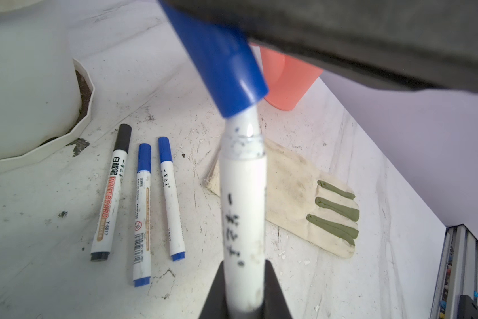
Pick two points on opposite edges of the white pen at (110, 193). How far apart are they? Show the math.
Real size ≈ 13.7 cm
Endpoints: (99, 261), (123, 124)
Size in pixels = √((123 − 99)² + (261 − 124)²) = 139 px
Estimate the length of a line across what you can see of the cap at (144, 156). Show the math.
Real size ≈ 3.2 cm
Endpoints: (144, 143), (144, 170)
Size in pixels = 170 − 143 = 27 px
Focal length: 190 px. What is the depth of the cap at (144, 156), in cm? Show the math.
Distance = focal length × real size ÷ size in pixels = 190 × 3.2 ÷ 27 = 22.5 cm
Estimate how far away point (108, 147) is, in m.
0.218
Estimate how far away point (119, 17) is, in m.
0.325
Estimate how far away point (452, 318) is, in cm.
31.5
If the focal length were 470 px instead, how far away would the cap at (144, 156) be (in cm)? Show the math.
Distance = focal length × real size ÷ size in pixels = 470 × 3.2 ÷ 27 = 55.7 cm
